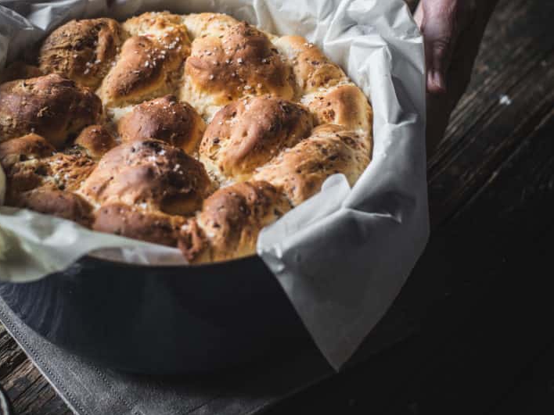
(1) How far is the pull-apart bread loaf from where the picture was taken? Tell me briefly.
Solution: Roughly 71.5 cm from the viewpoint.
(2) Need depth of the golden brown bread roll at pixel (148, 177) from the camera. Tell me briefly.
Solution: Maybe 66.5 cm.
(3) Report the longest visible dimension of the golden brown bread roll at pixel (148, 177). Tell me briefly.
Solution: Roughly 6.5 cm at its longest.
